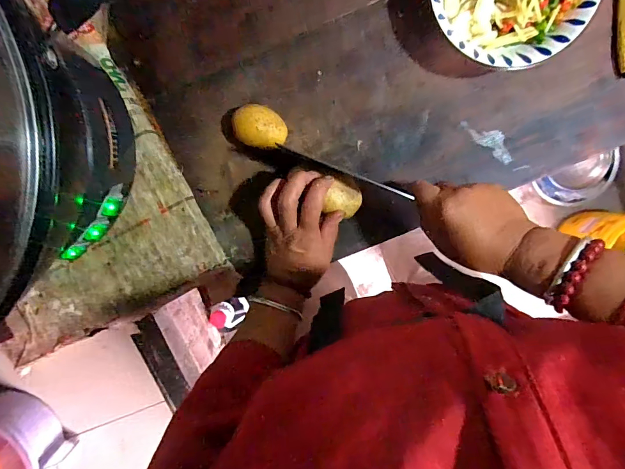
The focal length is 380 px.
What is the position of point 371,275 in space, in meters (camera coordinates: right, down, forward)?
(0.198, 0.138, 1.268)

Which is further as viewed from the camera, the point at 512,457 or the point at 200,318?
the point at 200,318

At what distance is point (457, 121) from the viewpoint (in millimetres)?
470

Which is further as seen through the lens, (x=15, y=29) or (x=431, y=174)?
(x=431, y=174)

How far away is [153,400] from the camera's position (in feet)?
1.691

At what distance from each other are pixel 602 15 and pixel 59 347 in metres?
0.769

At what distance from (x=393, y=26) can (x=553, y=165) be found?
9.99 inches

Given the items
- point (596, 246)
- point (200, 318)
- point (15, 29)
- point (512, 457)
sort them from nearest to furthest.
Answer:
point (512, 457)
point (15, 29)
point (596, 246)
point (200, 318)

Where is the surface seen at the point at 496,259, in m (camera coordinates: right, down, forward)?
(0.167, 0.022, 0.343)

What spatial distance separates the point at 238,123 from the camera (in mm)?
436

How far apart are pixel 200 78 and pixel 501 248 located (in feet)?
1.250

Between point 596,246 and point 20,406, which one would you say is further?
point 20,406

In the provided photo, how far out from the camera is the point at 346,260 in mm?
1276

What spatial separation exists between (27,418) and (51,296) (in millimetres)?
168

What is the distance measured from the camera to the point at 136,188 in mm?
440

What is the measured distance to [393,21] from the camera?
0.442 m

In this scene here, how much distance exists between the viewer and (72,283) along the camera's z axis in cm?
46.0

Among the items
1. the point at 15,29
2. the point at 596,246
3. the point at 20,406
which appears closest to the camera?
the point at 15,29

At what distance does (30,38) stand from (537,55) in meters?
0.452

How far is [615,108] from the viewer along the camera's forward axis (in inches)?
17.38

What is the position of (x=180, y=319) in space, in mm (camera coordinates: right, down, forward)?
(-283, 183, 811)

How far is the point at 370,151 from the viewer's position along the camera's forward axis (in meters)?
0.481

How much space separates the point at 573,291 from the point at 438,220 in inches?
4.80
